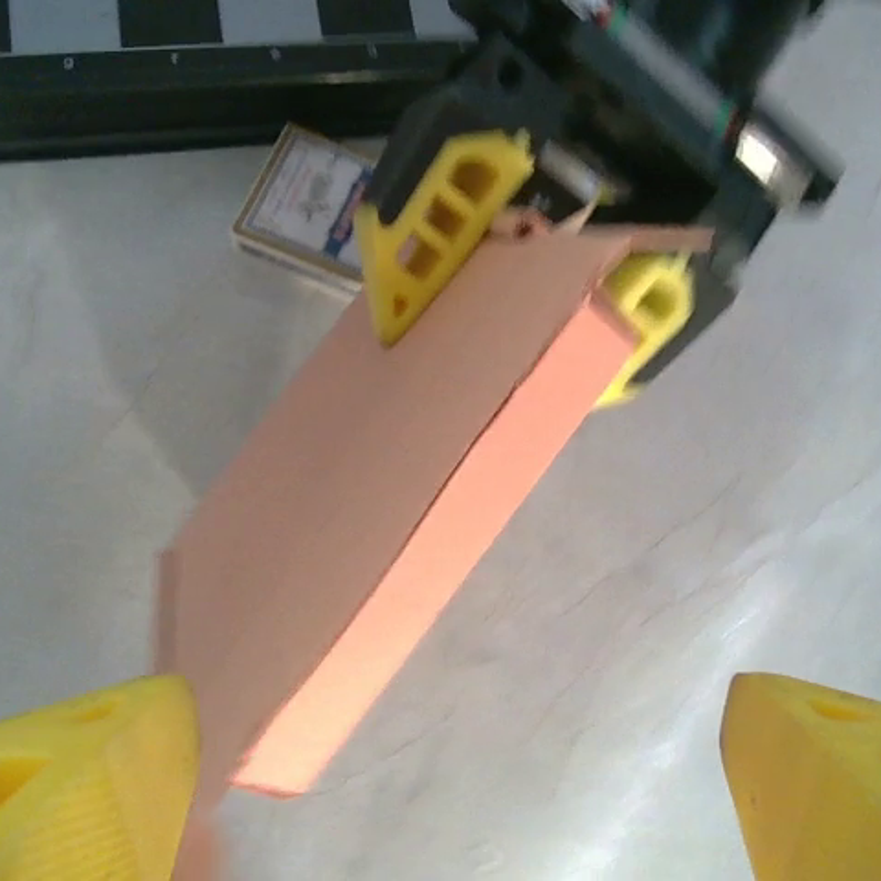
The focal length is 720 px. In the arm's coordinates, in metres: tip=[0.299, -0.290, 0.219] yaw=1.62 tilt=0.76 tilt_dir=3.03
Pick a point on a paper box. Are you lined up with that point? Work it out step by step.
Paper box: at (408, 514)
Spot straight below the gripper: (377, 678)
Gap right in the image ≈ -0.004 m
Gap up in the image ≈ 0.033 m
Image right, in the arm's axes = (cos(yaw), sin(yaw)) = (cos(1.62), sin(1.62)) = (-0.049, 0.999)
Image up, in the arm's axes = (-sin(yaw), cos(yaw)) = (-0.999, -0.049)
Move = gap right × image right + gap up × image up = -0.004 × (-0.049, 0.999) + 0.033 × (-0.999, -0.049) = (-0.033, -0.006) m
New position = tip + move = (0.299, -0.290) + (-0.033, -0.006) = (0.266, -0.296) m
Length of the move = √((-0.033)² + (-0.006)²) = 0.034 m
Lined up (within 0.02 m)? 0.034 ≥ 0.02, so no
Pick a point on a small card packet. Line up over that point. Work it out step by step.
Small card packet: at (303, 206)
Spot straight below the gripper: (377, 678)
Gap right in the image ≈ -0.038 m
Gap up in the image ≈ 0.190 m
Image right, in the arm's axes = (cos(yaw), sin(yaw)) = (cos(1.62), sin(1.62)) = (-0.049, 0.999)
Image up, in the arm's axes = (-sin(yaw), cos(yaw)) = (-0.999, -0.049)
Move = gap right × image right + gap up × image up = -0.038 × (-0.049, 0.999) + 0.190 × (-0.999, -0.049) = (-0.188, -0.047) m
New position = tip + move = (0.299, -0.290) + (-0.188, -0.047) = (0.111, -0.337) m
Length of the move = √((-0.188)² + (-0.047)²) = 0.194 m
Lined up to begin with (within 0.02 m)? 0.194 ≥ 0.02, so no
